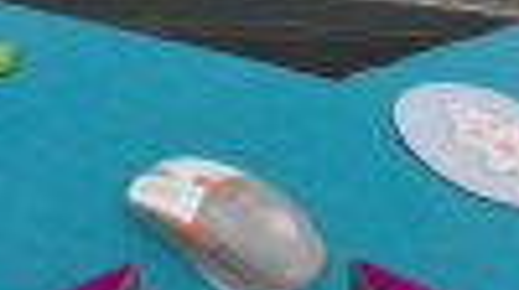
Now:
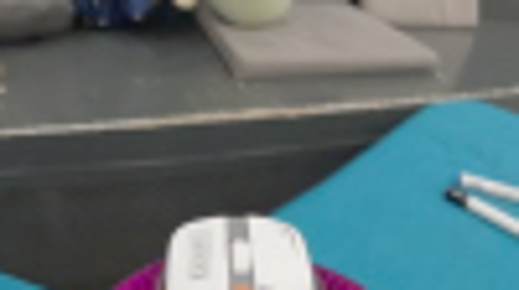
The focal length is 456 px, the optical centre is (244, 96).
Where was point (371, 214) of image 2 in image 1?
[498, 59]
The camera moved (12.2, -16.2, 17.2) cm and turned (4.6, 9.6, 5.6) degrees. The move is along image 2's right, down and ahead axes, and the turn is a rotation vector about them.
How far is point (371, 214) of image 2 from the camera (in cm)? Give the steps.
Match in image 1: (498, 59)
Lens distortion: too large to triangulate
Depth by eye: about 46.1 cm
